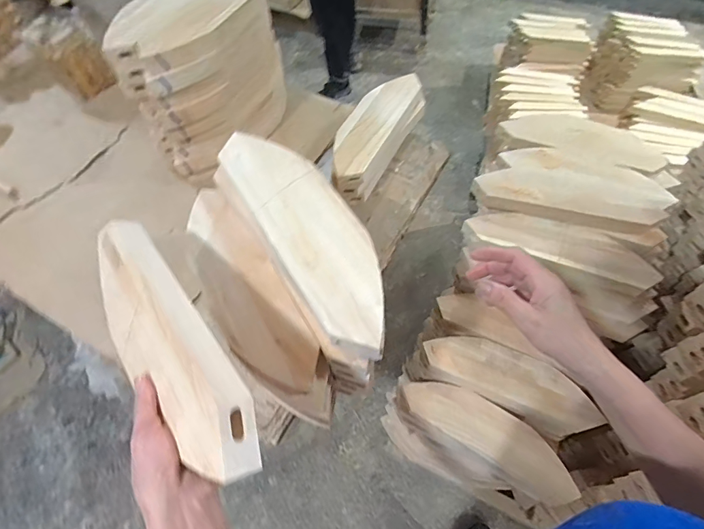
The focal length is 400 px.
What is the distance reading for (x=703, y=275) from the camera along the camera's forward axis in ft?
2.423

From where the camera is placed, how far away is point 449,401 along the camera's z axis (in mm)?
752

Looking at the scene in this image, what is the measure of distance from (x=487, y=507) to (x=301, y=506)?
1.659ft

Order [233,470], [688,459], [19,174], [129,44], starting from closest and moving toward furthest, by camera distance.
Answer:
[233,470] < [688,459] < [129,44] < [19,174]

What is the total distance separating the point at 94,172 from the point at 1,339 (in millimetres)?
917

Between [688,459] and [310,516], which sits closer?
[688,459]

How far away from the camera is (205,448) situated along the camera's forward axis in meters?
0.299

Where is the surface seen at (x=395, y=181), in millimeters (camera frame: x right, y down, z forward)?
(90, -169, 827)

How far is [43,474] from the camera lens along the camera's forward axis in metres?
1.178

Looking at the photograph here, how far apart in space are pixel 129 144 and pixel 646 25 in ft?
6.841

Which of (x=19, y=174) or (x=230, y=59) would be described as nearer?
(x=230, y=59)

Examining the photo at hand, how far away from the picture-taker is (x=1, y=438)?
1236 millimetres

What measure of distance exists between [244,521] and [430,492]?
0.519m

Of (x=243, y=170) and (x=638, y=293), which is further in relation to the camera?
(x=638, y=293)

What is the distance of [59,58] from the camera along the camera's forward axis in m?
0.903

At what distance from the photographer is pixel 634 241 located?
28.14 inches

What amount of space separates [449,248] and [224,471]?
4.234ft

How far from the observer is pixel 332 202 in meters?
0.459

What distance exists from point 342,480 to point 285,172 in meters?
0.984

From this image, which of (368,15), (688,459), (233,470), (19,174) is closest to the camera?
(233,470)

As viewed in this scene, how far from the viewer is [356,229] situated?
17.29 inches

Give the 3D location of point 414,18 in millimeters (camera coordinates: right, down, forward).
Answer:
(304, -1197, 1973)

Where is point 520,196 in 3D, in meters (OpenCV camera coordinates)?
(0.306, -0.123, 0.733)
